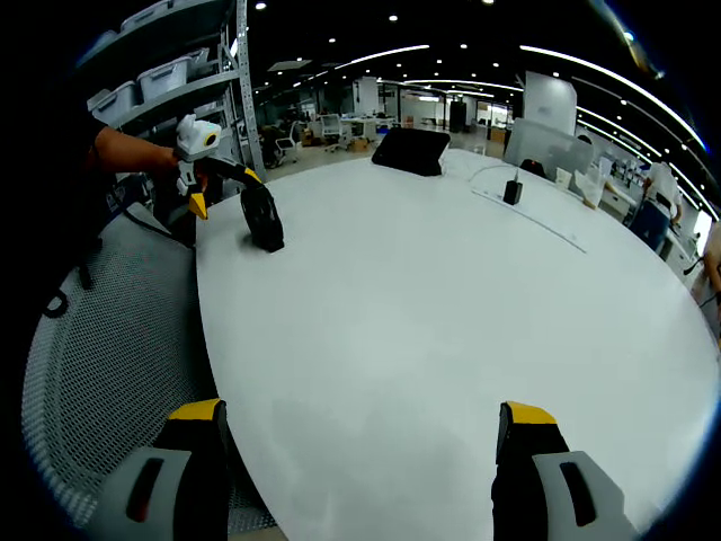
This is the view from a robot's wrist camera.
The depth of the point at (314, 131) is 382.5 cm.
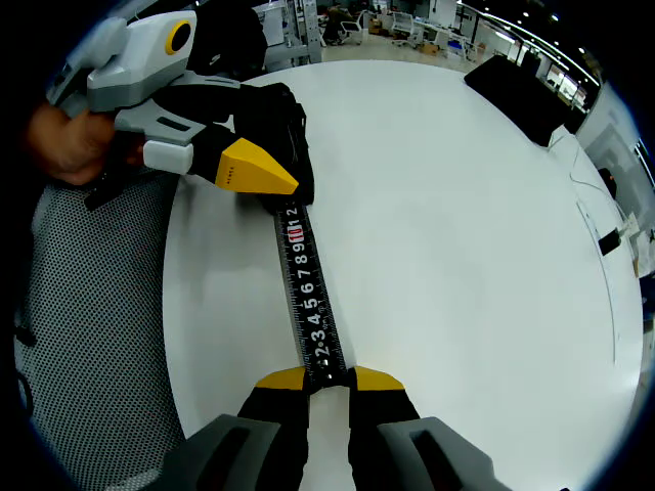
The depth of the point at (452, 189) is 17.2 cm.
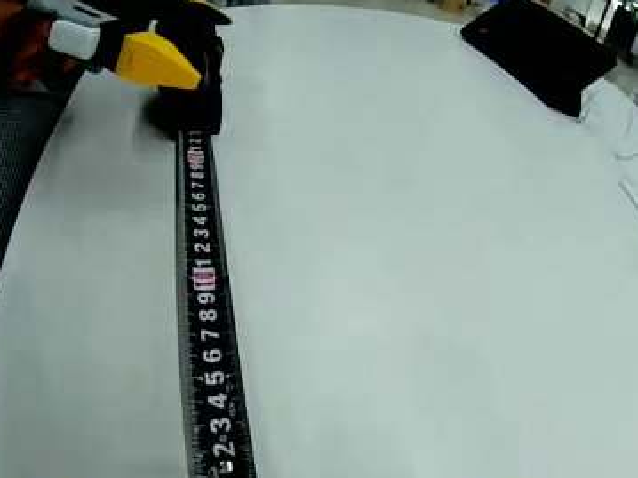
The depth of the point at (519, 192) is 27.0 cm.
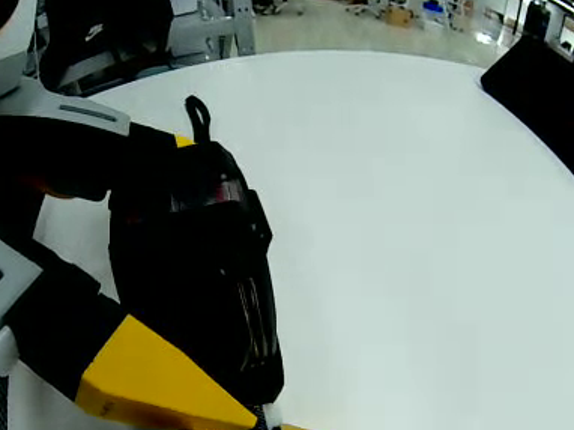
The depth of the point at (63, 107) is 11.9 cm.
